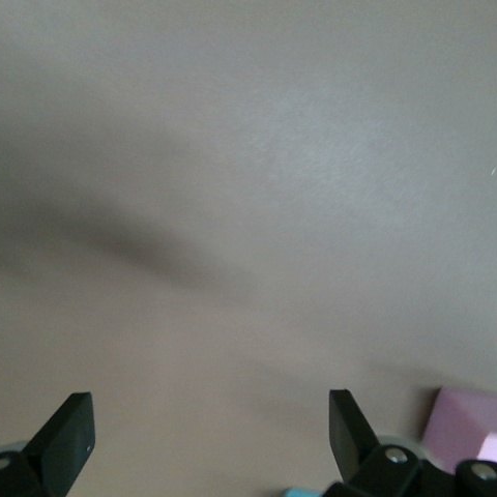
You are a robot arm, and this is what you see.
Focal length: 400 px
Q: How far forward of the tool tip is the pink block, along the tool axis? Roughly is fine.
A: 126 mm.
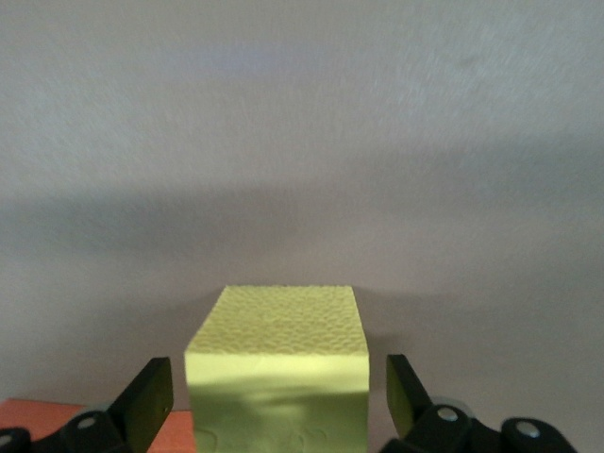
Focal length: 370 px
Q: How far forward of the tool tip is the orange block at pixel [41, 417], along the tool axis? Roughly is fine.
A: 17 mm.
